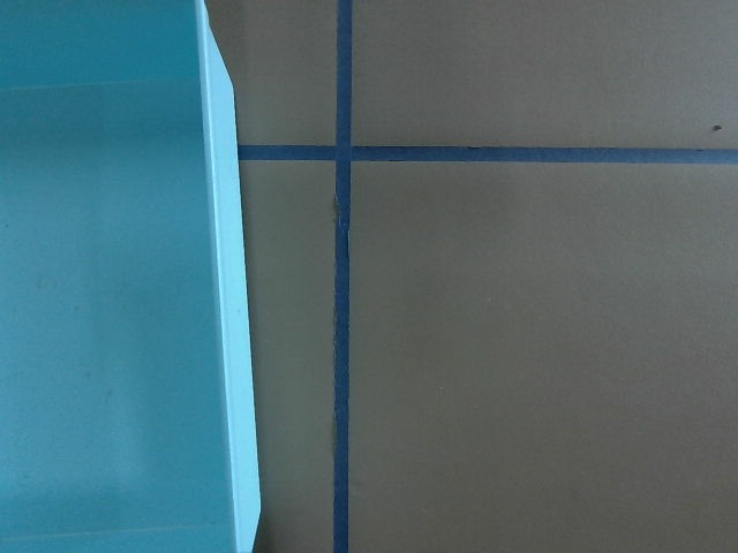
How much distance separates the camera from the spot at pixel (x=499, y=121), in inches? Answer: 15 in.
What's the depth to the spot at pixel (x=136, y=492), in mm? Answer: 362 mm.
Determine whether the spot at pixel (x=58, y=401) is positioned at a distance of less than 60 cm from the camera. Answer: Yes.
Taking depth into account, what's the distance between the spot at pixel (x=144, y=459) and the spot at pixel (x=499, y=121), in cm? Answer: 34 cm.
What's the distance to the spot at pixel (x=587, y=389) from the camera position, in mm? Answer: 374 mm.
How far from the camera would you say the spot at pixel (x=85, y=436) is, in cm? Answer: 36 cm.
